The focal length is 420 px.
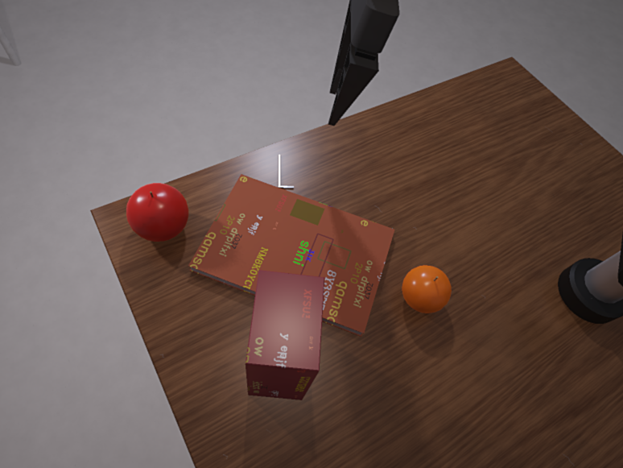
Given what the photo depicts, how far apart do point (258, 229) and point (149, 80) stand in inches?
51.40

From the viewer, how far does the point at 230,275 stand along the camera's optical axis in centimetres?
55.7

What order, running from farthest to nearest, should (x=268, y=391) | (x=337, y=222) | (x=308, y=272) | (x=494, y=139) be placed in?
(x=494, y=139) → (x=337, y=222) → (x=308, y=272) → (x=268, y=391)

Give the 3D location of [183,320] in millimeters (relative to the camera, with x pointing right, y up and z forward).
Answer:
(-162, -110, 536)

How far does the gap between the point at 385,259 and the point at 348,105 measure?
21.7 centimetres

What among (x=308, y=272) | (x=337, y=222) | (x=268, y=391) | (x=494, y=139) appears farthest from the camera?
(x=494, y=139)

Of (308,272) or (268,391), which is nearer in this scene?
(268,391)

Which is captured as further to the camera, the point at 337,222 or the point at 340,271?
the point at 337,222

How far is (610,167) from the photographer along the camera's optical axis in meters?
0.761

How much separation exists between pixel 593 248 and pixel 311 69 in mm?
1377

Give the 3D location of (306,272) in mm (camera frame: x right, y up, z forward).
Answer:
(-7, -52, 571)

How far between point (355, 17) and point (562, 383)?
1.699ft

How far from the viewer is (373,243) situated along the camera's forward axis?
1.990 ft

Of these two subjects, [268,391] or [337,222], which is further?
[337,222]

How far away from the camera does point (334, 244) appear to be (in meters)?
0.598

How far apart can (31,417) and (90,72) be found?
1.223 metres

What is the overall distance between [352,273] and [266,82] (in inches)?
51.80

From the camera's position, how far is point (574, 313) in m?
0.600

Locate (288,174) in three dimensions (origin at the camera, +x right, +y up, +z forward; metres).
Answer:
(-0.036, 0.094, 0.671)

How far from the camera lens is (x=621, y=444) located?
0.522 meters

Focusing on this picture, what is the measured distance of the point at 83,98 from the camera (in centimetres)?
154.1

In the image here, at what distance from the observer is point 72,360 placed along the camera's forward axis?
109.4cm

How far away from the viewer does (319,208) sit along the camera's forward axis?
62.6 cm
